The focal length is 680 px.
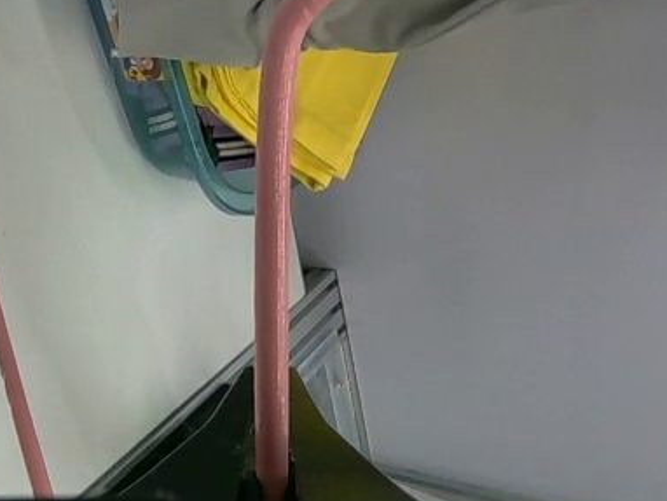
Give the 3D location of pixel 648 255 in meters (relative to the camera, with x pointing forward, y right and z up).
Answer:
(0.626, 0.275, -0.006)

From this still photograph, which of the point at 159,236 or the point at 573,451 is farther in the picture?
the point at 573,451

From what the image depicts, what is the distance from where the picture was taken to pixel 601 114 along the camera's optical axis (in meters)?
0.595

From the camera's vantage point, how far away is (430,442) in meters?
0.834

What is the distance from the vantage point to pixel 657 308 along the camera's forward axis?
64.2cm

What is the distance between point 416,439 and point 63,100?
0.586 meters

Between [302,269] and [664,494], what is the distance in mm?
451

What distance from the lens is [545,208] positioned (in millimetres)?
651

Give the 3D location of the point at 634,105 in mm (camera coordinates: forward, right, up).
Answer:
(582, 241, 116)

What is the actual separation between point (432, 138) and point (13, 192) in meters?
0.396

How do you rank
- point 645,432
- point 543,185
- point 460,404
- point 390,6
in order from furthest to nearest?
point 460,404 → point 645,432 → point 543,185 → point 390,6

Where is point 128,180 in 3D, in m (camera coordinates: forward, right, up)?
(0.507, -0.155, 0.053)

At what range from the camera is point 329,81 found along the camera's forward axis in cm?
53.1

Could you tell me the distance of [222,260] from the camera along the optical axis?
2.011 ft

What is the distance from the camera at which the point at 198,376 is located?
0.590 m

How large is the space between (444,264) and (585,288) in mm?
137

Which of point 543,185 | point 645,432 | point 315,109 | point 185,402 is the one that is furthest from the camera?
point 645,432

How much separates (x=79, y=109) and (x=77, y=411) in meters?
0.215

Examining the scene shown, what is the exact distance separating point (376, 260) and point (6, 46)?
1.476 ft

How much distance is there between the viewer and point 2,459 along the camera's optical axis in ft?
1.372

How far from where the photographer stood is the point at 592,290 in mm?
663

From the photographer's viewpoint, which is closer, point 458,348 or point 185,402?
point 185,402

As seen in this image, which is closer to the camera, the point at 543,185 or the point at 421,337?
the point at 543,185
